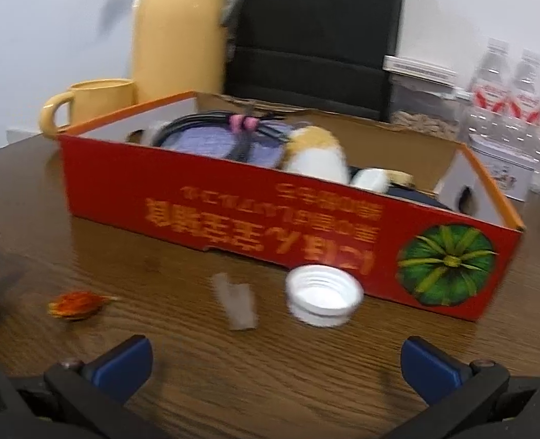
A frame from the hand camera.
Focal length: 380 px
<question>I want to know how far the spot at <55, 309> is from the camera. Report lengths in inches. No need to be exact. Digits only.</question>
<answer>7</answer>
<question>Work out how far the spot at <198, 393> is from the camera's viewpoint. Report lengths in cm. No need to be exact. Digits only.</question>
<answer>16</answer>
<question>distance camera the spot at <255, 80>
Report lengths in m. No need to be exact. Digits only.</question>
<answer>0.59</answer>
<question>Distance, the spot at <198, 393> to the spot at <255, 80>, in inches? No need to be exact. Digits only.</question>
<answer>21</answer>
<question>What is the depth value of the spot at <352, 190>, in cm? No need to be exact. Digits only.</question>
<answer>20</answer>
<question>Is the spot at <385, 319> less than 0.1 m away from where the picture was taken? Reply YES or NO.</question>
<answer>NO.</answer>
